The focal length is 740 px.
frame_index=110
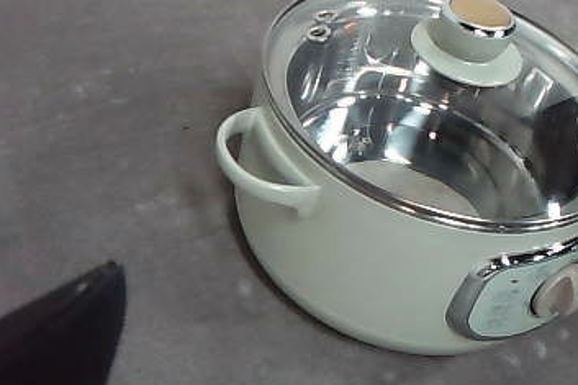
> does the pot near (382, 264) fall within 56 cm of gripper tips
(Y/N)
Y.
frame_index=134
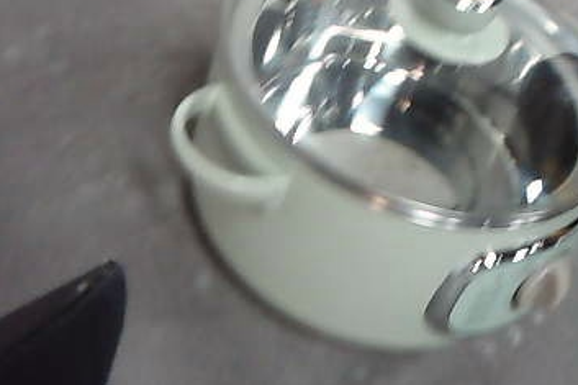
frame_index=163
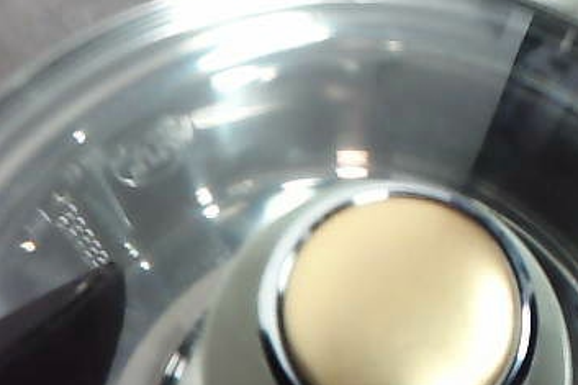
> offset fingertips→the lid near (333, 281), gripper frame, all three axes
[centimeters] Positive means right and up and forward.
[-0.7, 0.3, -0.4]
